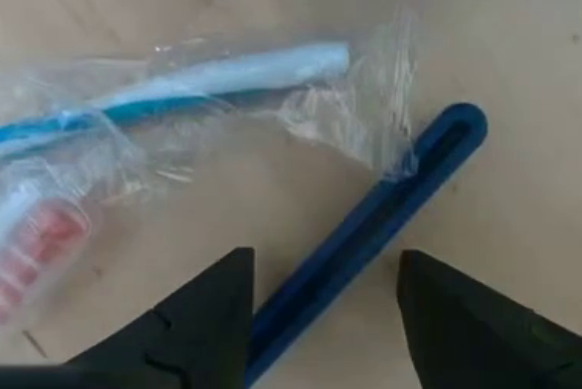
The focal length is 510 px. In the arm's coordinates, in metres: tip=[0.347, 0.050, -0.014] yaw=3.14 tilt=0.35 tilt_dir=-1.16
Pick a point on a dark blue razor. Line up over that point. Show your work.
Dark blue razor: pixel (372, 248)
Spot straight below the gripper: (338, 266)
Error right in the picture: about 0.007 m
Error up in the picture: about 0.005 m
Picture right, in the arm's axes = (cos(yaw), sin(yaw)) = (cos(3.14), sin(3.14)) = (-1.000, 0.002)
Picture up, in the arm's axes = (-sin(yaw), cos(yaw)) = (-0.002, -1.000)
Move = error right * picture right + error up * picture up = 0.007 * (-1.000, 0.002) + 0.005 * (-0.002, -1.000) = (-0.007, -0.005) m
Goal = tip + move = (0.347, 0.050) + (-0.007, -0.005) = (0.340, 0.045) m
Distance to move = sqrt((-0.007)^2 + (-0.005)^2) = 0.009 m
Already lined up (within 0.02 m)? 0.009 < 0.02, so yes
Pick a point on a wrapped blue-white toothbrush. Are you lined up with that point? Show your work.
Wrapped blue-white toothbrush: pixel (109, 109)
Spot straight below the gripper: (338, 266)
Error right in the picture: about -0.050 m
Error up in the picture: about 0.034 m
Picture right, in the arm's axes = (cos(yaw), sin(yaw)) = (cos(3.14), sin(3.14)) = (-1.000, 0.002)
Picture up, in the arm's axes = (-sin(yaw), cos(yaw)) = (-0.002, -1.000)
Move = error right * picture right + error up * picture up = -0.050 * (-1.000, 0.002) + 0.034 * (-0.002, -1.000) = (0.050, -0.034) m
Goal = tip + move = (0.347, 0.050) + (0.050, -0.034) = (0.397, 0.016) m
Distance to move = sqrt(0.050^2 + (-0.034)^2) = 0.060 m
Lined up (within 0.02 m)? 0.060 >= 0.02, so no
